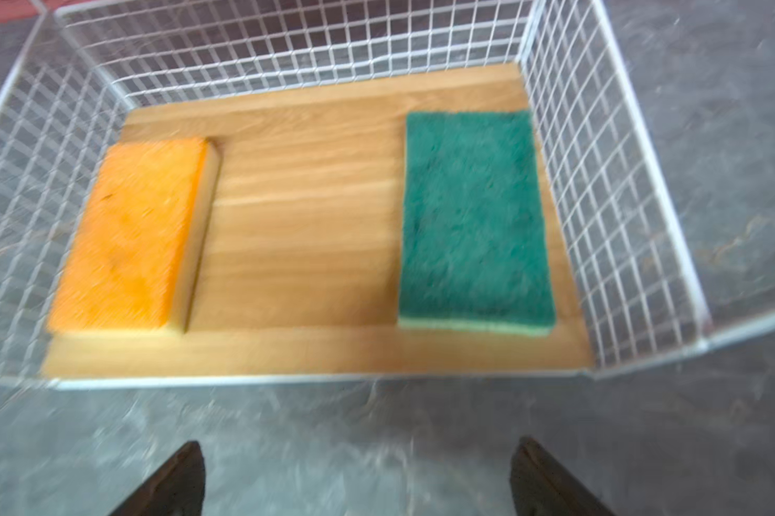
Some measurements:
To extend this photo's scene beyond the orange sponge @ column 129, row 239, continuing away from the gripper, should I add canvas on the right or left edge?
left
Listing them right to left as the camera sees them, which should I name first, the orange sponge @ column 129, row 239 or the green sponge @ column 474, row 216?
the green sponge
